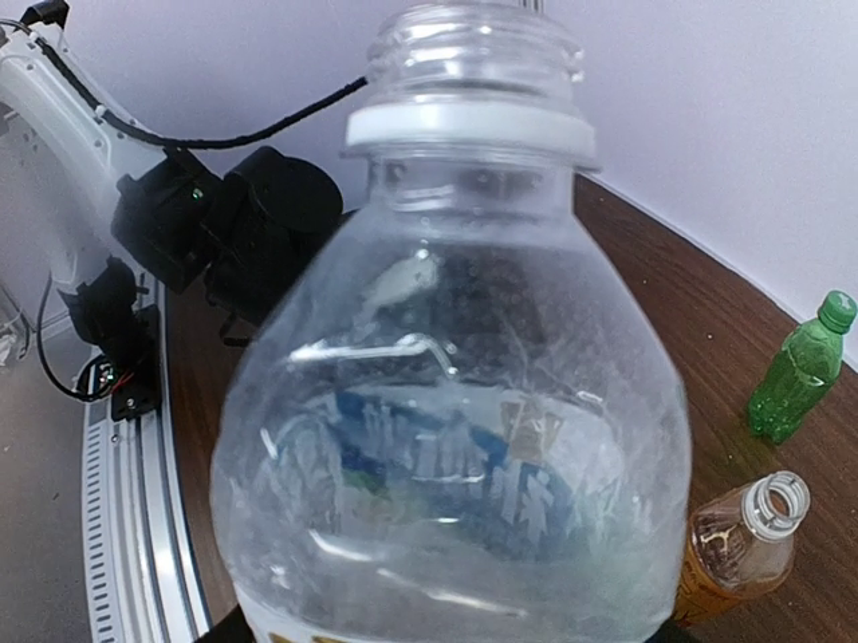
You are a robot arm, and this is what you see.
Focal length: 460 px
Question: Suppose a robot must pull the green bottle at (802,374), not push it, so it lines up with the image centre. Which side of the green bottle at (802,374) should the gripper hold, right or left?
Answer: left

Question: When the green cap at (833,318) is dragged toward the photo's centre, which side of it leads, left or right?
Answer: left

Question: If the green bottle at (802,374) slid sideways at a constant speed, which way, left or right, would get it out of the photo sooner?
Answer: right

